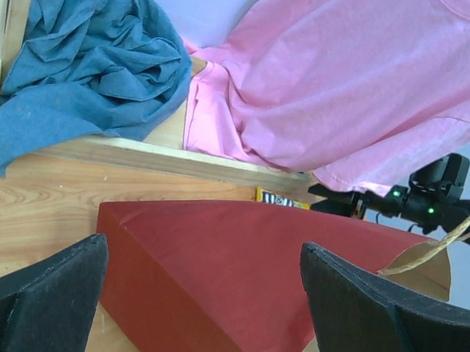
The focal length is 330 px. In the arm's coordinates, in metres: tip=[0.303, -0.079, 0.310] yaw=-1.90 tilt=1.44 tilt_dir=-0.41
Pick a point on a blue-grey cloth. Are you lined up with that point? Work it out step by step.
Blue-grey cloth: pixel (101, 66)
Going straight down, the gripper lands at: (61, 334)
Gap right in the image: about -0.045 m (measured in the arm's xy plane; from this camera angle, the point appears right of the landing spot)
Gap up in the image: about 0.335 m
Image right, in the arm's axes = (cos(yaw), sin(yaw)) = (cos(-1.90), sin(-1.90)) = (-0.323, -0.946)
Image up, in the arm's axes = (-sin(yaw), cos(yaw)) = (0.946, -0.323)
Move = gap right * image right + gap up * image up = -0.045 * (-0.323, -0.946) + 0.335 * (0.946, -0.323) = (0.331, -0.066) m
Goal = tip + move = (0.303, -0.079) + (0.331, -0.066) = (0.634, -0.145) m
Distance to move = sqrt(0.331^2 + (-0.066)^2) = 0.338 m
Lined up (within 0.02 m)? 0.338 >= 0.02, so no
